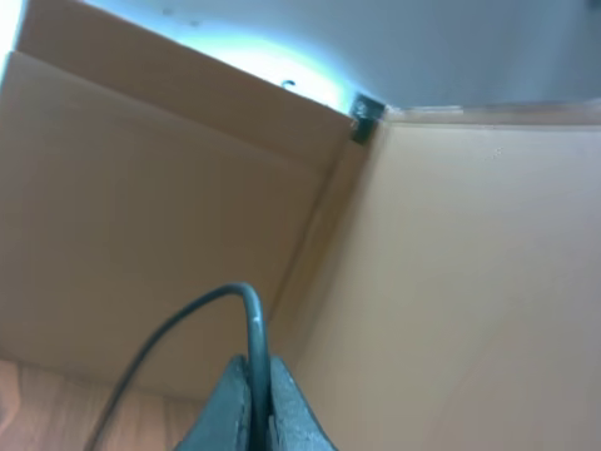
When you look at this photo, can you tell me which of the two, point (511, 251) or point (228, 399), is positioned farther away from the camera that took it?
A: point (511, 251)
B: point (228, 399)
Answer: A
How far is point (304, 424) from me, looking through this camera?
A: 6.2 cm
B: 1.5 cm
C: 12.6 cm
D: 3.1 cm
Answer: A
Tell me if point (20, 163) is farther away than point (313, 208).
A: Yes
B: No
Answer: B
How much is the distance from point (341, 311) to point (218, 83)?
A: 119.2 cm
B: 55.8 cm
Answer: B
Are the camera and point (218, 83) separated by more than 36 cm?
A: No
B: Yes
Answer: B
